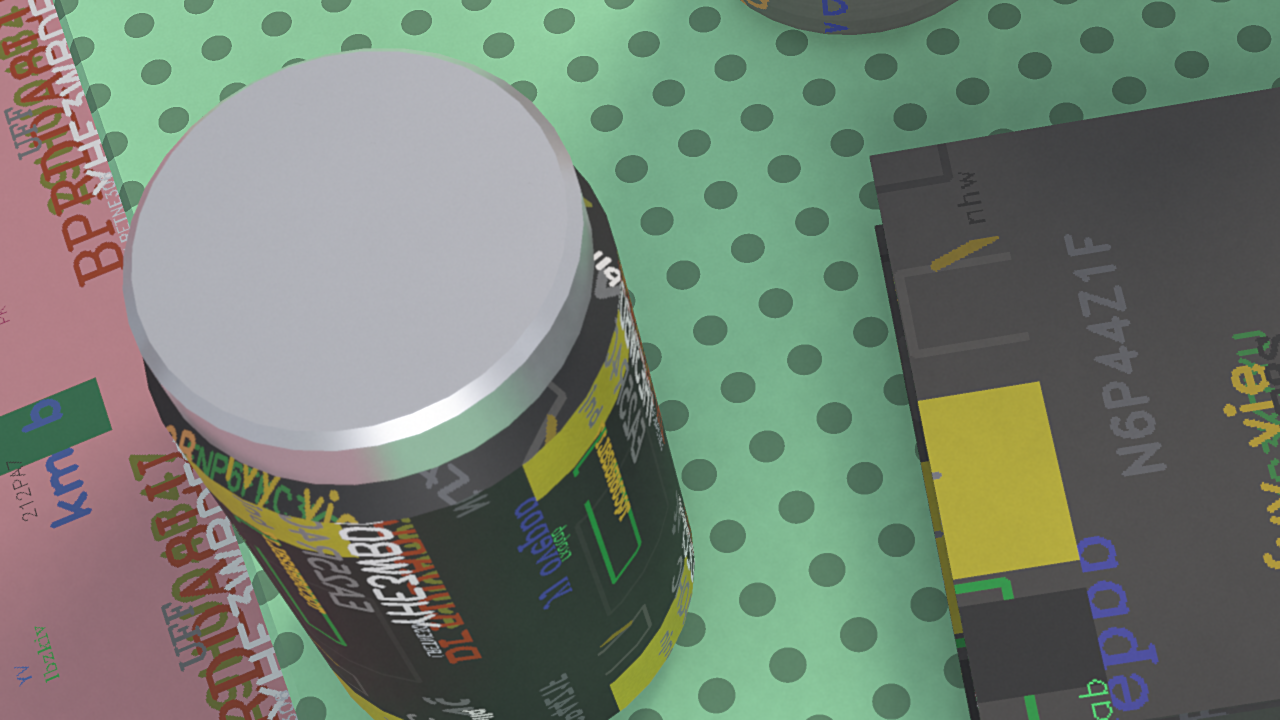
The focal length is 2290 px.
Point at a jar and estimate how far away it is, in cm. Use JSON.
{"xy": [417, 386], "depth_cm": 31.9}
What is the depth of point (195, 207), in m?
0.34
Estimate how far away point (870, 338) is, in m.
0.46
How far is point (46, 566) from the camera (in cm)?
130.2
